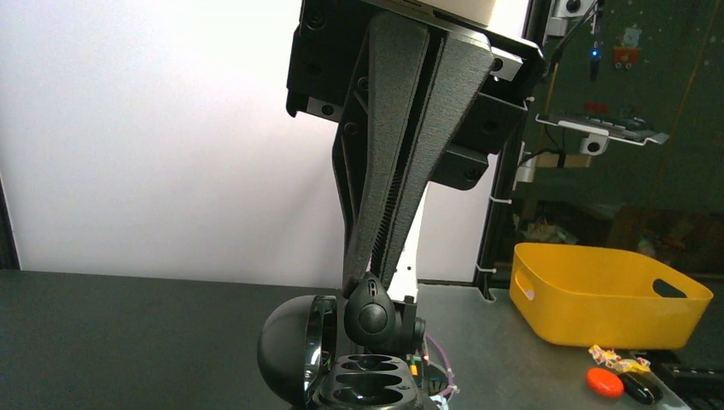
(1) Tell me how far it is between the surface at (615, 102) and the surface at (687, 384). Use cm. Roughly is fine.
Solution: 242 cm
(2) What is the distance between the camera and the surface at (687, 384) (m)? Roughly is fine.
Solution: 0.58 m
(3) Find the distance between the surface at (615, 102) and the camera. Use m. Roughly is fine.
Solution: 2.46 m
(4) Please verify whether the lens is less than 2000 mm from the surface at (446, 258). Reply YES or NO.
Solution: YES
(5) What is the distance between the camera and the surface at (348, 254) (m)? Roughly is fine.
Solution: 0.13 m
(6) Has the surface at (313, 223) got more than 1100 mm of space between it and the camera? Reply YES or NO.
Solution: NO
